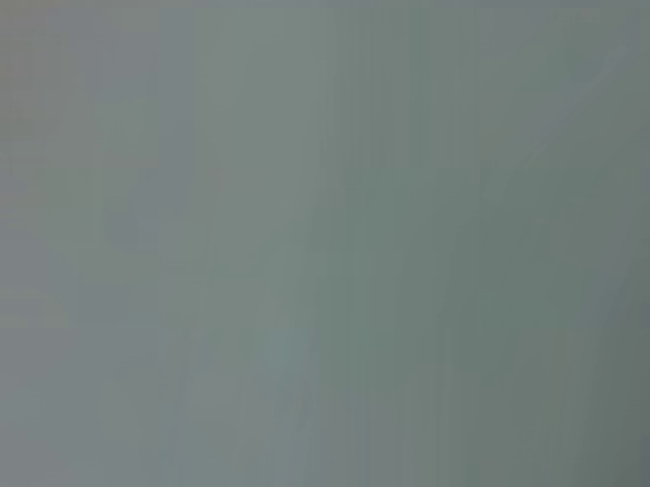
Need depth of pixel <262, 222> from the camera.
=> 18.7 centimeters.
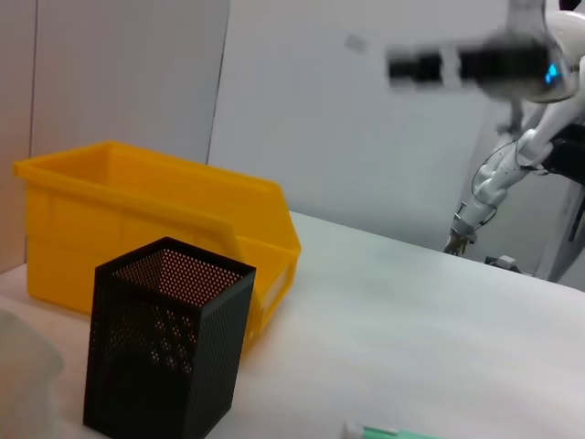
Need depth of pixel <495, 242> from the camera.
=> 263.9 centimeters.
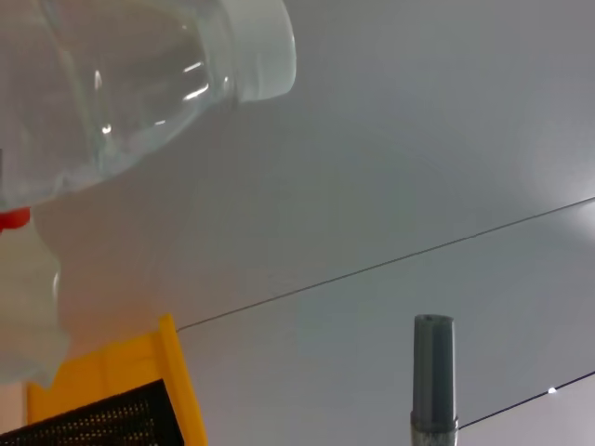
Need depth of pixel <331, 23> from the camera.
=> 43.1 centimeters.
